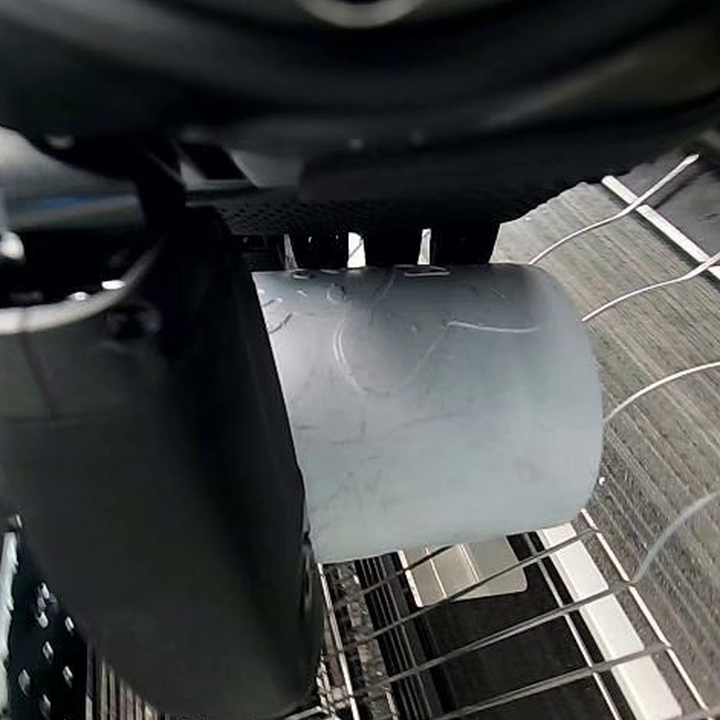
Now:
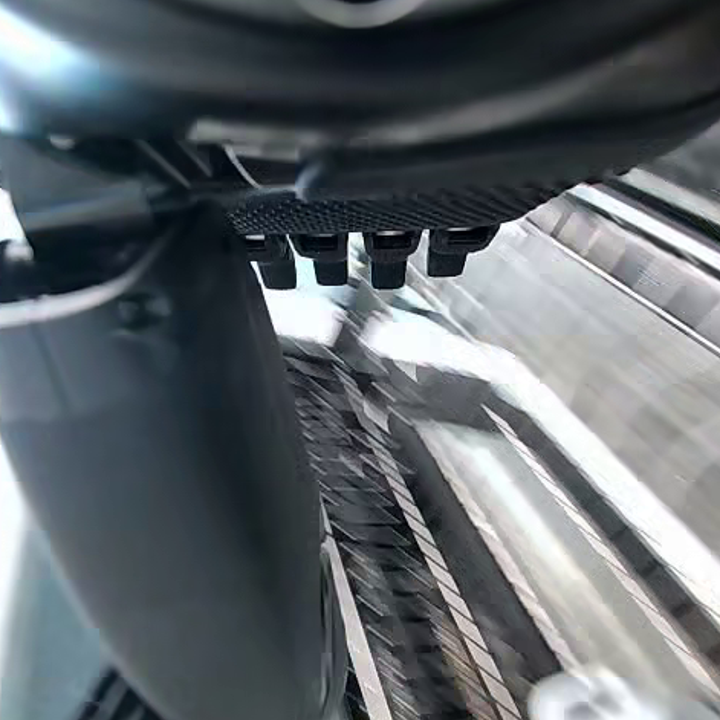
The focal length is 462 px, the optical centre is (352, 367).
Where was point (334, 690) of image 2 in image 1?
on the gripper
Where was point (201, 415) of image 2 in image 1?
on the gripper
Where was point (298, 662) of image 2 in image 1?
on the gripper
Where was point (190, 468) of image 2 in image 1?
on the gripper
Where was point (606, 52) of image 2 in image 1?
on the gripper
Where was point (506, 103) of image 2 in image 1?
on the gripper
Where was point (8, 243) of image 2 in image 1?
on the gripper
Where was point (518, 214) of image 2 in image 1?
on the gripper
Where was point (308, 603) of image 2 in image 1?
on the gripper
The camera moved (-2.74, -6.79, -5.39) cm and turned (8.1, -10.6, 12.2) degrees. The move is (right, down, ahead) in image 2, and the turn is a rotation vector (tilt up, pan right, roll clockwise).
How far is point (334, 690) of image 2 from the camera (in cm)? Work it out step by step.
In image 1: it moves with the camera, so can't triangulate
Estimated depth ~ 7.8 cm
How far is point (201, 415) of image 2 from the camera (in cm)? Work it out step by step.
In image 1: it moves with the camera, so can't triangulate
Estimated depth ~ 5.1 cm
